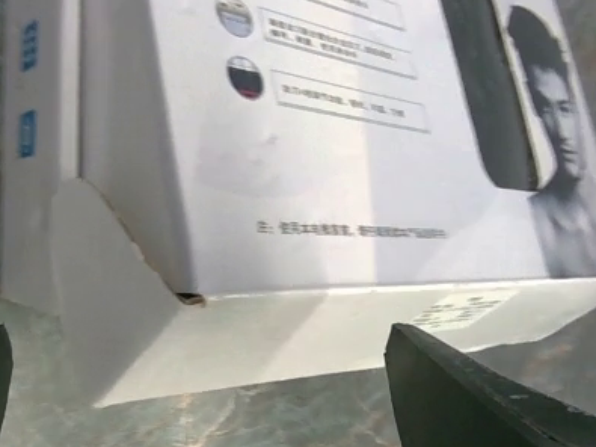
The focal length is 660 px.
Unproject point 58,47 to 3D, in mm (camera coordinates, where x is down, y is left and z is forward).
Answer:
(-53, 72, 192)

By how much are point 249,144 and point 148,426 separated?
0.16 meters

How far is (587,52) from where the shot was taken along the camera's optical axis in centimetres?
57.3

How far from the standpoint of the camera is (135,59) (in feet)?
0.56

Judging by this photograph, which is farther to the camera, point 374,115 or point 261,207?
point 374,115

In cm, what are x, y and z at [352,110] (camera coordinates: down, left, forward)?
(-3.6, -1.6, 21.5)

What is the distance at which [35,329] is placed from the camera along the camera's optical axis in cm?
24.6

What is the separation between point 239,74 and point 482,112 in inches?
4.95

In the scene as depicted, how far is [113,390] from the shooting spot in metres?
0.17

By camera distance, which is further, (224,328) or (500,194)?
(500,194)

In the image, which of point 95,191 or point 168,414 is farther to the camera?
point 168,414

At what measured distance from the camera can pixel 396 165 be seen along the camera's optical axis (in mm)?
223

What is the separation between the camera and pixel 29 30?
214 millimetres

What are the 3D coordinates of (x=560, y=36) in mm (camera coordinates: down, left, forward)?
(-94, -131, 358)

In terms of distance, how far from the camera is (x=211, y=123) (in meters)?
0.17

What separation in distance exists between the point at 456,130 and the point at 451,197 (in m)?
0.03

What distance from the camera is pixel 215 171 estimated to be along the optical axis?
167 mm

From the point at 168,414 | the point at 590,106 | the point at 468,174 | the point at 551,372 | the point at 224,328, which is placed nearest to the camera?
the point at 224,328

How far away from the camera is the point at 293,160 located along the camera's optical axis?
0.19 metres

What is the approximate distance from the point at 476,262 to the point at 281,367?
8.0cm

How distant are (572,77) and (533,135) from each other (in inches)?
2.82

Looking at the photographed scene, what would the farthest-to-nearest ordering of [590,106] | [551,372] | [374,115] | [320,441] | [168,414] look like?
[590,106]
[551,372]
[320,441]
[168,414]
[374,115]

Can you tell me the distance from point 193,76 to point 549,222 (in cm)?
17.7
